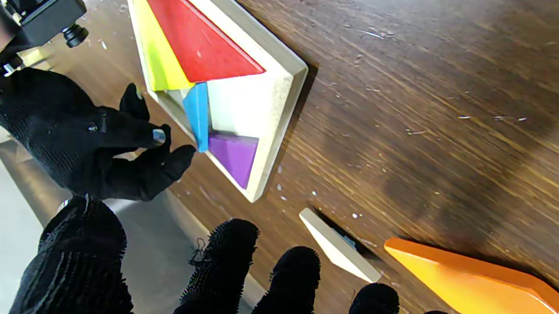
**From this vantage point, how far off is the point at (451, 22)? Report lengths in cm. Just the number.**
11.6

**Does the camera see the point at (149, 70) from a shorter distance than the point at (290, 296)?**
No

**Could you tell me how far apart the point at (149, 70) and the point at (456, 147) really are? Report lengths in cm. Just the number.**
26.9

**which of the point at (324, 236) and the point at (456, 147) does the camera see from farther away**
point at (324, 236)

**what is distance of the point at (22, 45) to the camera
Report lengths in cm. Just the number.**
20.6

